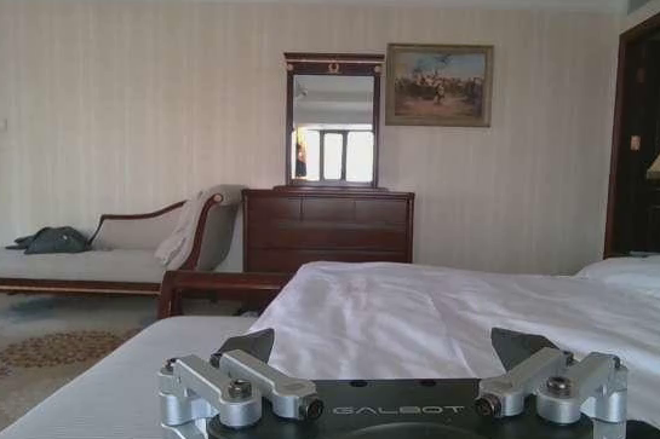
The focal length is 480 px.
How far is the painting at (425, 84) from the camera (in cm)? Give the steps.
Real size ~ 79.9 cm
Edge pixels: (386, 84), (491, 86)
Size in pixels = sqrt((491 - 386)**2 + (86 - 84)**2) = 105 px
Distance = focal length * real size / size in pixels = 480 * 79.9 / 105 = 365.3 cm
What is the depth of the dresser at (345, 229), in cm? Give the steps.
Real size ~ 113.7 cm
Edge pixels: (244, 229), (412, 229)
Size in pixels = 412 - 244 = 168 px
Distance = focal length * real size / size in pixels = 480 * 113.7 / 168 = 324.9 cm
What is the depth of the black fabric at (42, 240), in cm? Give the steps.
Real size ~ 49.8 cm
Edge pixels: (14, 242), (86, 238)
Size in pixels = sqrt((86 - 14)**2 + (242 - 238)**2) = 72 px
Distance = focal length * real size / size in pixels = 480 * 49.8 / 72 = 332.0 cm
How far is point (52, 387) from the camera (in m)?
2.10
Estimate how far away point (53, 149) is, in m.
3.63
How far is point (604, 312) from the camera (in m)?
1.15
